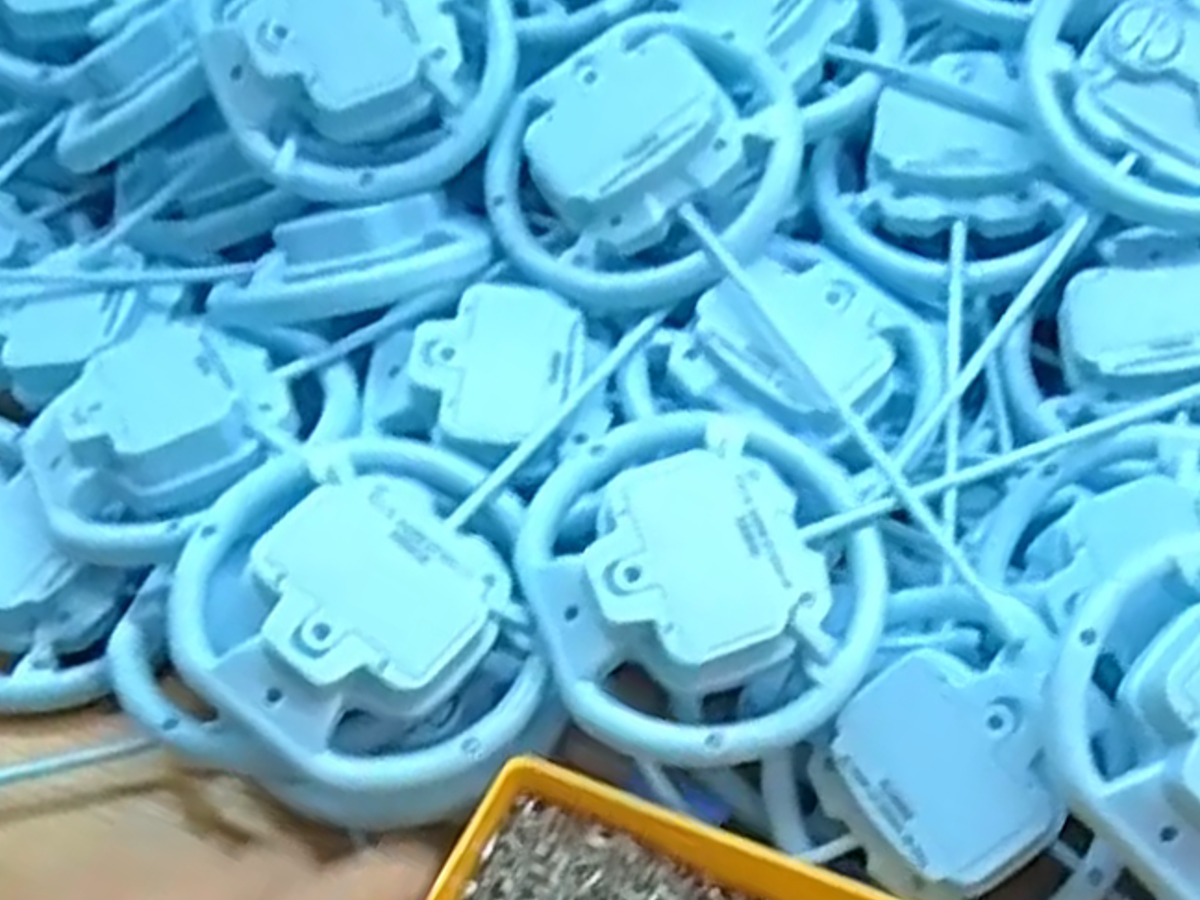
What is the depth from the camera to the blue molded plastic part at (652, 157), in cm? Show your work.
Edges: (485, 164), (802, 164)
Physical size across the line of sight ≈ 10.2 cm
Size in pixels = 802 − 485 = 317 px
Focal length ≈ 1330 px
Depth = focal length × physical size ÷ size in pixels = 1330 × 10.2 ÷ 317 = 42.8 cm
